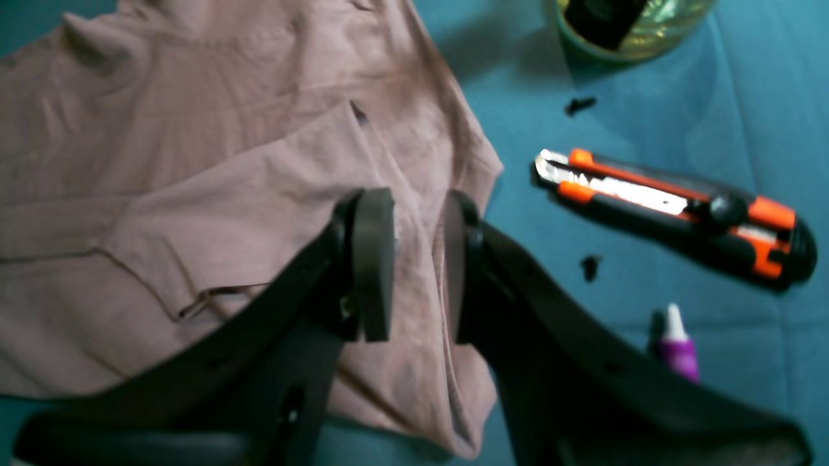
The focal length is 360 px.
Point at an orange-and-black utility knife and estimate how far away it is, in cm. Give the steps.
Position in the image: (738, 230)
Opposite edges: (665, 242), (686, 177)
Apparent size = sqrt((686 - 665)**2 + (242 - 177)**2) = 68 px
Real size ~ 4.0 cm
Depth = focal length * real size / apparent size = 360 * 4.0 / 68 = 21.2 cm
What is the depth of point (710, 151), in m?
0.220
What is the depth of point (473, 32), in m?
0.253
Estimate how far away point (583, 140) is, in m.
0.230
